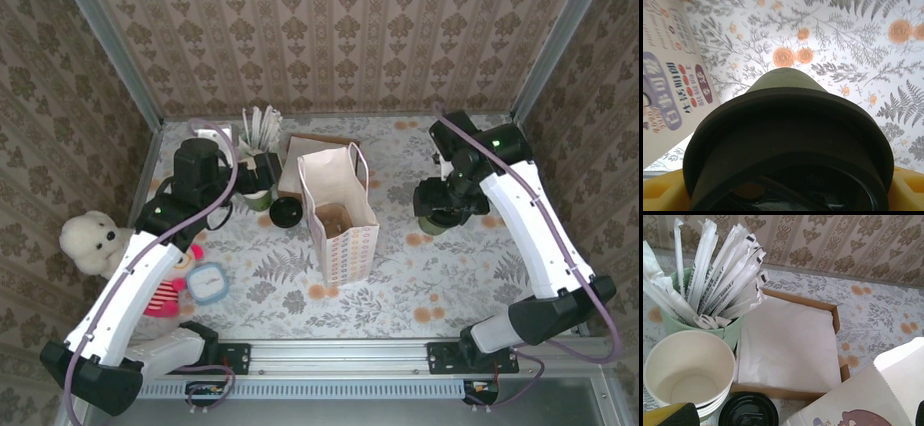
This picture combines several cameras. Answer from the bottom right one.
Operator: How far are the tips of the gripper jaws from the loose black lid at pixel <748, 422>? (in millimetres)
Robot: 298 millimetres.
